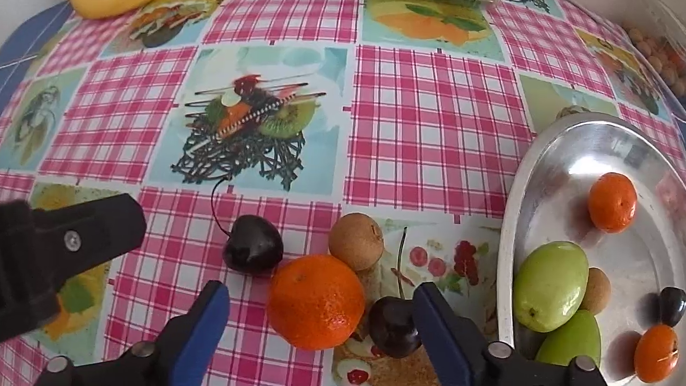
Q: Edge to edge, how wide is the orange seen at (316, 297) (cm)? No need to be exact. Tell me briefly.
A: My estimate is 4 cm.
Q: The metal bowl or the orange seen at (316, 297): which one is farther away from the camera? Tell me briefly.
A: It would be the metal bowl.
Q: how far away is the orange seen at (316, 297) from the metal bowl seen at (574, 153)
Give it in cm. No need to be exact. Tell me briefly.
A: It's about 18 cm.
